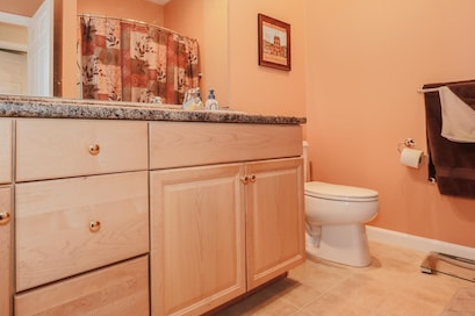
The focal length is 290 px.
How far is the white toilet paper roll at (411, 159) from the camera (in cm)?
183.8
